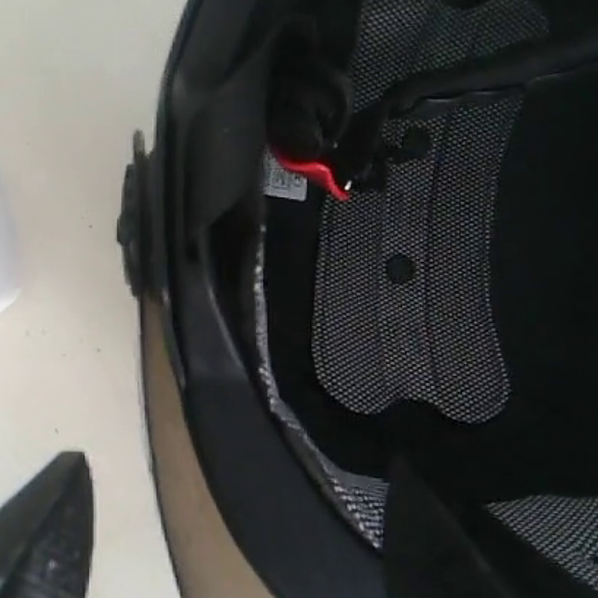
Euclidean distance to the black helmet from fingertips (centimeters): 21
